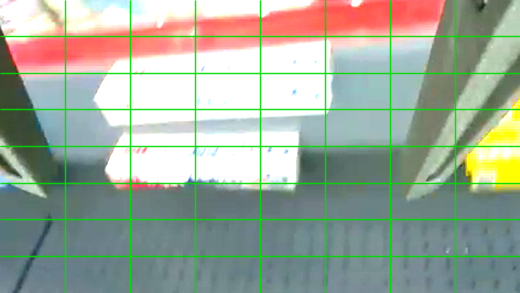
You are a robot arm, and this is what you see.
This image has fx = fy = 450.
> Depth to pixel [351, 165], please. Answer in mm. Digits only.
518
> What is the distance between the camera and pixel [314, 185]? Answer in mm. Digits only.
553
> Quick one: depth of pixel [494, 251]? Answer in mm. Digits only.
534
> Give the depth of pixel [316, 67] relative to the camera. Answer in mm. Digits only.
378
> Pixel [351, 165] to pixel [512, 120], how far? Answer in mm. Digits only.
169
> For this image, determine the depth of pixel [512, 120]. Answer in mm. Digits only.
452
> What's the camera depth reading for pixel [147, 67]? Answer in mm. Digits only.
416
